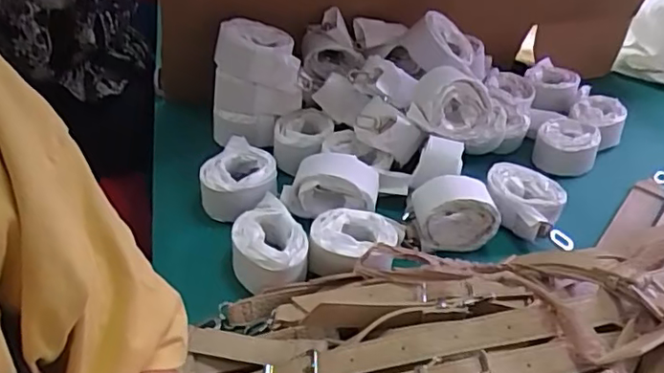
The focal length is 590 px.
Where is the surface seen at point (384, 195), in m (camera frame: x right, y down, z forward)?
(0.064, 0.011, 0.728)

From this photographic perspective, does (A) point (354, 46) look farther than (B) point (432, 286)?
Yes

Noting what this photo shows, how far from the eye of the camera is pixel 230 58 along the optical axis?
0.729 m

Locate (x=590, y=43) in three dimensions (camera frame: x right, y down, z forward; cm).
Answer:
(47.7, -26.4, 108.6)

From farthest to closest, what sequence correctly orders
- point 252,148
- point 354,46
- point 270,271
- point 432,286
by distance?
1. point 354,46
2. point 252,148
3. point 270,271
4. point 432,286

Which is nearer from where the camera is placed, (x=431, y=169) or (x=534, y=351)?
(x=534, y=351)

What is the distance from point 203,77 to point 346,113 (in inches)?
8.36

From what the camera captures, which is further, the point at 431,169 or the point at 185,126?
the point at 185,126

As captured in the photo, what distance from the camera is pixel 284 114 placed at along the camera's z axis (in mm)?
794

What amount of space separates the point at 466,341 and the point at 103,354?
251 mm

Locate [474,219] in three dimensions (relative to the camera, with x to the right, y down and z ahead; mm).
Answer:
(157, 37, 652)

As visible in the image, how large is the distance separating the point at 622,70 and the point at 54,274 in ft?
3.545

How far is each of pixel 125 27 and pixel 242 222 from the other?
0.632 m

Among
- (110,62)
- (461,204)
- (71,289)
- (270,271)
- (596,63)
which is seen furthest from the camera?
(596,63)

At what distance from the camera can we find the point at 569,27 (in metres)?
1.011

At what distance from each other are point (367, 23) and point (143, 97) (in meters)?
0.500

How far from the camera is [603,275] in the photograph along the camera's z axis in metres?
0.465

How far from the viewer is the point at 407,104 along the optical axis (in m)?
0.718

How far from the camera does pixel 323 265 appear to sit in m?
0.591

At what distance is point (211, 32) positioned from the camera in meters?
0.766

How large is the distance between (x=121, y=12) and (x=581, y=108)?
773 mm

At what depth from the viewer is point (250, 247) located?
1.880ft

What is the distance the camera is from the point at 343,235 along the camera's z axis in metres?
0.602
